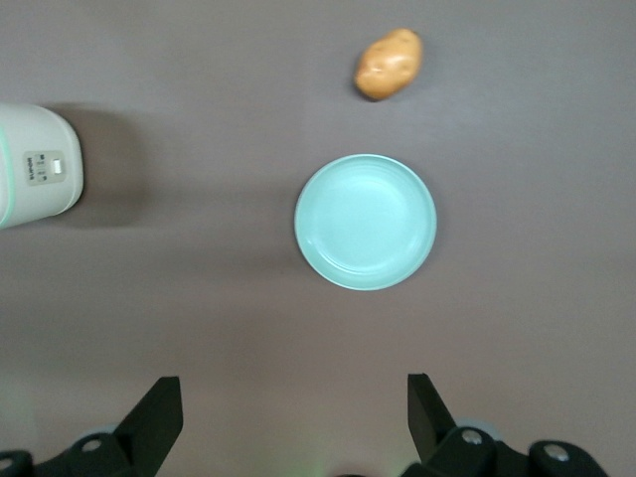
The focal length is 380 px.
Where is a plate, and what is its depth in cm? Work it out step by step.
Location: (365, 222)
Endpoints: (294, 222), (436, 222)
Size in the image = 436 - 294 = 142 px
Physical size ~ 20.2 cm
Distance from the camera = focal length * physical size / size in the image = 380 * 20.2 / 142 = 54.1 cm
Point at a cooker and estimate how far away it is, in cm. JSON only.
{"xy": [35, 169], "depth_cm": 48.0}
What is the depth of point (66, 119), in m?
0.57
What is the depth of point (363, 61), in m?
0.48
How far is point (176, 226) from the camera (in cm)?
59.6
